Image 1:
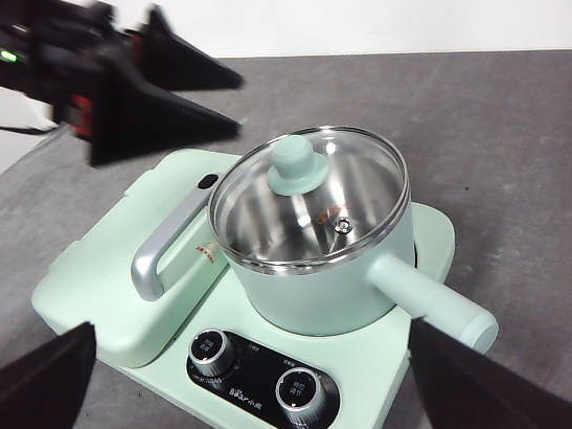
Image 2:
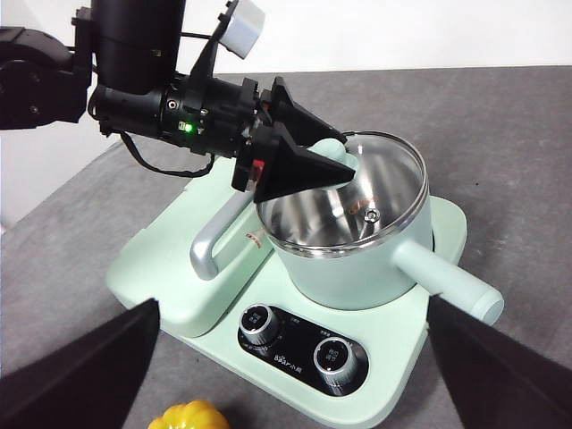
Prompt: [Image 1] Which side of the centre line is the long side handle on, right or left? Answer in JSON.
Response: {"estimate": "right"}

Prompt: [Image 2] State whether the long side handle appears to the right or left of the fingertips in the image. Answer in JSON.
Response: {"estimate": "right"}

